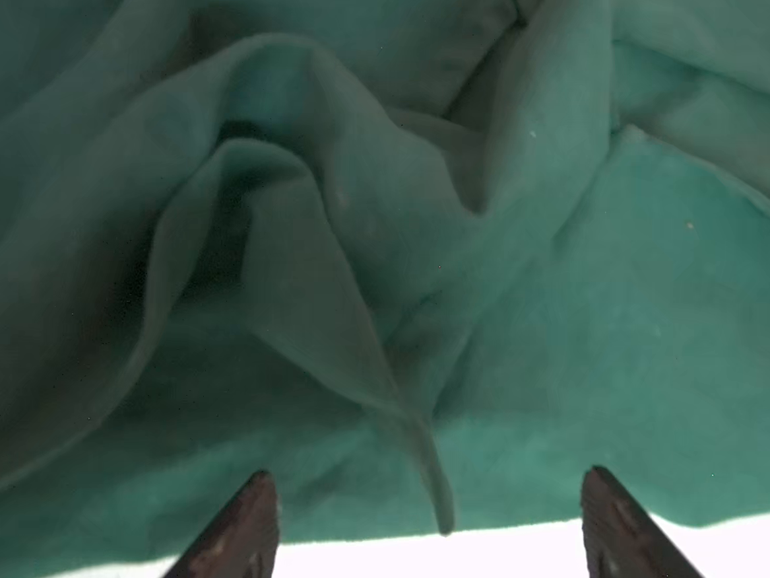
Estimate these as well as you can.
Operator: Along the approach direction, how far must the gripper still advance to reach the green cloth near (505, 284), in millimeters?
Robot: 59 millimeters
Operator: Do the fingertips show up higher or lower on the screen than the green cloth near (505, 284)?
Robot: lower
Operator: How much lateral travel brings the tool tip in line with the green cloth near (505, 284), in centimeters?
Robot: 2.8 centimeters to the right
